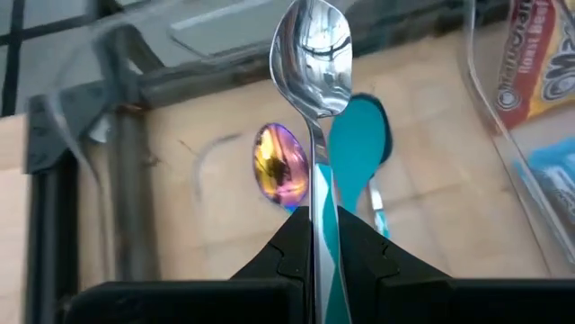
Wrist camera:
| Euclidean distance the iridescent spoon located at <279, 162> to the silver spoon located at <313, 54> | 77 mm |
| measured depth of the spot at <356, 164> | 180 mm |
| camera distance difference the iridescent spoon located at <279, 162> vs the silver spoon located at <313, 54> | 59 mm |
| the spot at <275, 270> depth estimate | 62 mm |
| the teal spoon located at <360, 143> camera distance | 182 mm |
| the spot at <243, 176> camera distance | 194 mm |
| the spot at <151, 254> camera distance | 185 mm |
